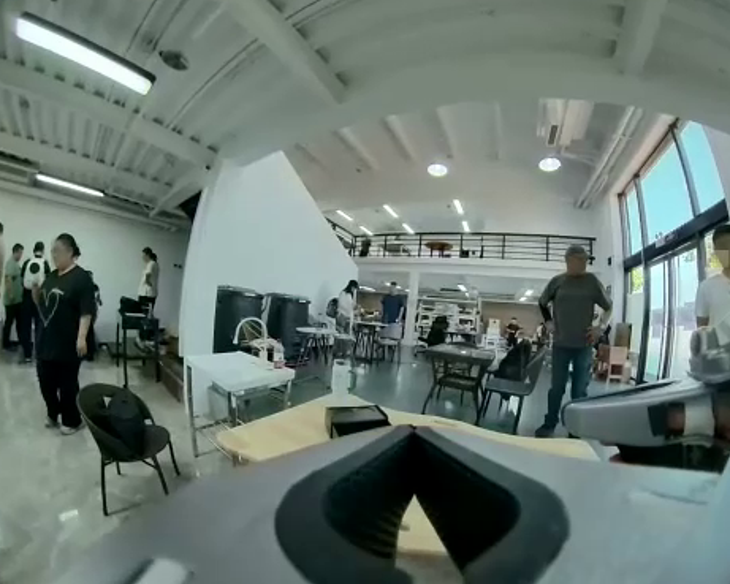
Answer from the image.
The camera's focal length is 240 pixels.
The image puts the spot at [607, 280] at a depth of 12.7 feet.
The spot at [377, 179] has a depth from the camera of 26.1 feet.
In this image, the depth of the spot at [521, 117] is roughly 13.4 feet.
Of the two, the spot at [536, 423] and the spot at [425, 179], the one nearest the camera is the spot at [536, 423].
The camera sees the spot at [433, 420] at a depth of 3.4 feet.
